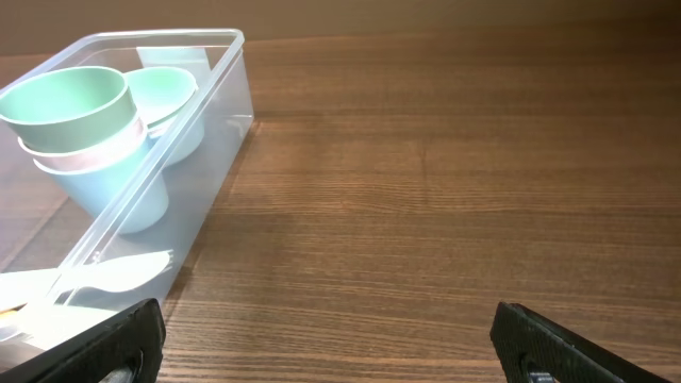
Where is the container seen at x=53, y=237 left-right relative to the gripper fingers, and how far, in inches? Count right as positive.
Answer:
-9.9
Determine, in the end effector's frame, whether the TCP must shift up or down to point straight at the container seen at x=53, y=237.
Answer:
down
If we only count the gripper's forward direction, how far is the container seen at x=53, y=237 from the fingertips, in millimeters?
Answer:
182
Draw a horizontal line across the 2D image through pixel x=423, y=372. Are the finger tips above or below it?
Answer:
above
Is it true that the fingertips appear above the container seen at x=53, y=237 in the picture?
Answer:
no
